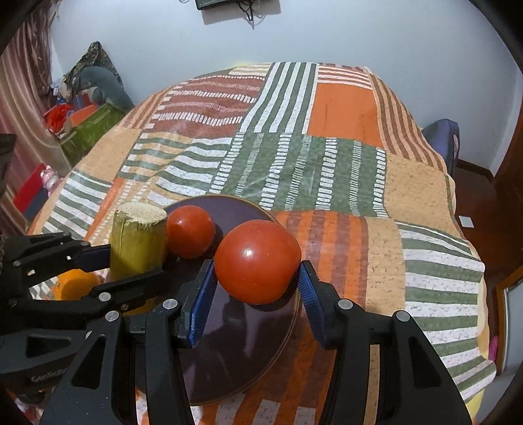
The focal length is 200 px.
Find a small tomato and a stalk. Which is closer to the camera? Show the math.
Small tomato: at (190, 231), depth: about 15.2 cm
Stalk: at (137, 242), depth: about 10.1 cm
Comparison: 10.1 < 15.2
Closer to the camera: stalk
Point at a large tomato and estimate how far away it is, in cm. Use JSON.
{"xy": [258, 261], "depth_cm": 9.8}
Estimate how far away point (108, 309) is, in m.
0.07
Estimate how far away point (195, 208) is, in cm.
16.3
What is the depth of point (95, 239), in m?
0.22
